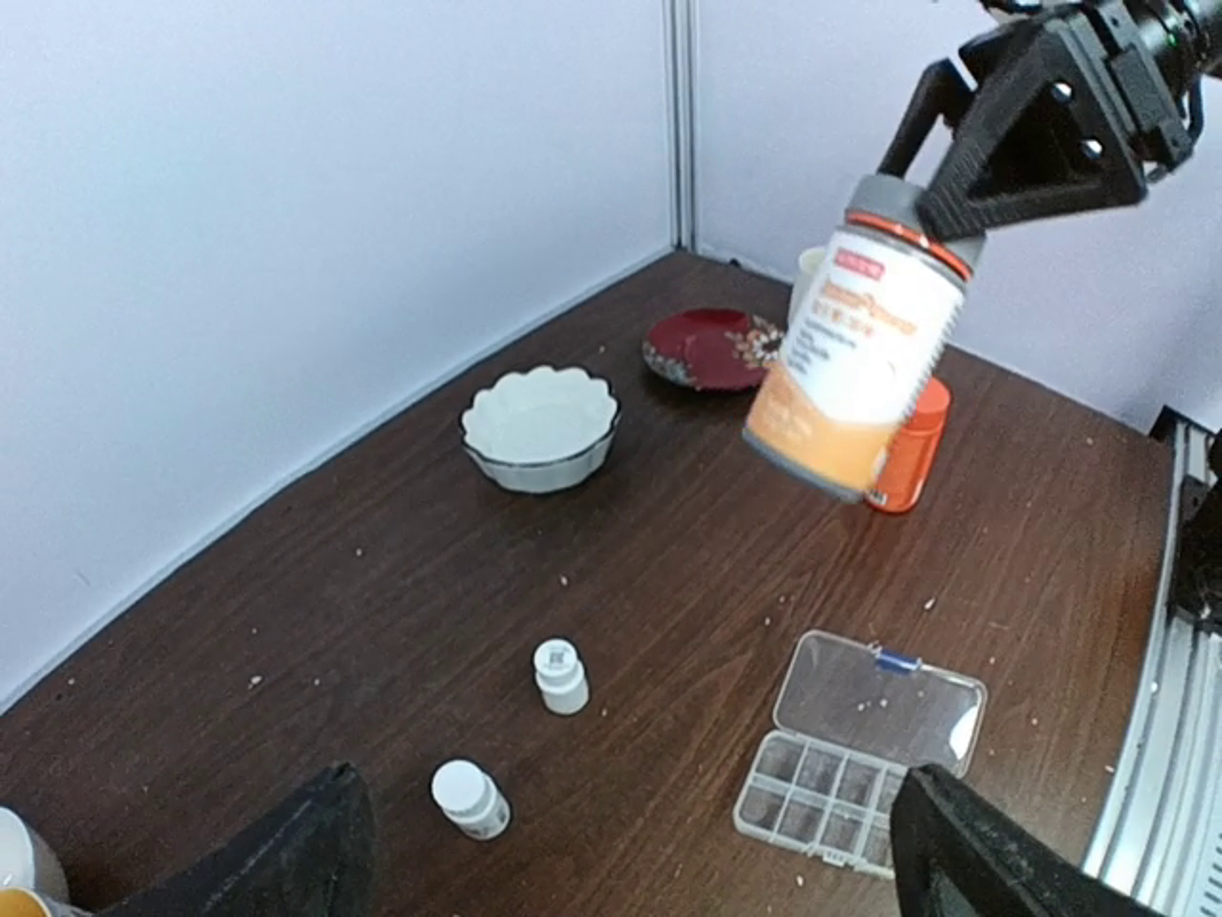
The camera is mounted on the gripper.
**Could you estimate the x, y, z coordinates of the orange bottle relative to the camera? I'd like them in mm, and the axes are x right, y down, z forward.**
214, 7, 480

